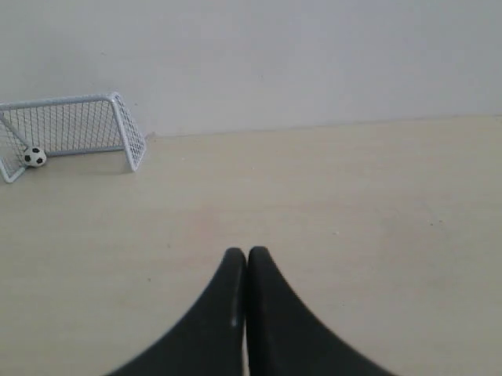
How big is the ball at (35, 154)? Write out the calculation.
Physical size ≈ 3.5 cm
Endpoints: (35, 147), (35, 167)
Apparent size = 167 − 147 = 20 px
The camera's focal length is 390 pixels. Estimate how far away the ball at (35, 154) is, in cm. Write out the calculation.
Distance = focal length × physical size ÷ apparent size = 390 × 3.5 ÷ 20 = 68.2 cm
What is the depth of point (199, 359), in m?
0.063
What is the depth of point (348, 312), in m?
0.339
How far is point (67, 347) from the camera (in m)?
0.337
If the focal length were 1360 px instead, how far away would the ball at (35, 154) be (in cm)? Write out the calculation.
Distance = focal length × physical size ÷ apparent size = 1360 × 3.5 ÷ 20 = 238.0 cm
